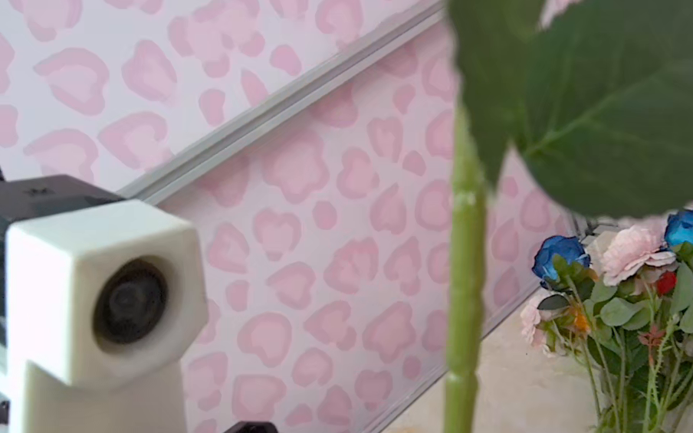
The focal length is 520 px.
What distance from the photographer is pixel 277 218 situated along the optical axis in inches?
26.62

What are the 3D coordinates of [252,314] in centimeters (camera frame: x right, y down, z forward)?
(-12.0, 12.3, 67.5)

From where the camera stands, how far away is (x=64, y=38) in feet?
1.910

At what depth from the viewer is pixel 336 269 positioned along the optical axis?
71.2cm

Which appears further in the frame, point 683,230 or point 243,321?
point 243,321

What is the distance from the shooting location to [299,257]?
2.266ft

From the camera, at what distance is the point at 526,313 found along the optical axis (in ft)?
2.015

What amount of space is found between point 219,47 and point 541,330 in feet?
1.612

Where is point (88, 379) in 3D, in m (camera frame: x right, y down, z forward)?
(-0.052, 0.032, 0.107)

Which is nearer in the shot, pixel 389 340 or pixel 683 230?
pixel 683 230

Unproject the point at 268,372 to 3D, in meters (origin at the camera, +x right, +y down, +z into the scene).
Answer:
(-0.103, 0.201, 0.688)

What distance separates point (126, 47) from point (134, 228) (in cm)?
54.7

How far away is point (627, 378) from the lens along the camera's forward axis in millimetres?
483

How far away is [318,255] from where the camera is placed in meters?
0.701

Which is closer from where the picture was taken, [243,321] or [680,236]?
[680,236]

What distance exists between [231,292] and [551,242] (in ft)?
1.343

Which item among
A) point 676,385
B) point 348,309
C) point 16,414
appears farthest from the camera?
point 348,309

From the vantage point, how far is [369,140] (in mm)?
712

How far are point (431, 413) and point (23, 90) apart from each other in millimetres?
559

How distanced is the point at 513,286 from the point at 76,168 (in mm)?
628

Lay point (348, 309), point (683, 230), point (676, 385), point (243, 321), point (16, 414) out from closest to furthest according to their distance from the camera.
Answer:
point (16, 414) → point (676, 385) → point (683, 230) → point (243, 321) → point (348, 309)

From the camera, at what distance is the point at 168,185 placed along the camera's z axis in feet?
1.932
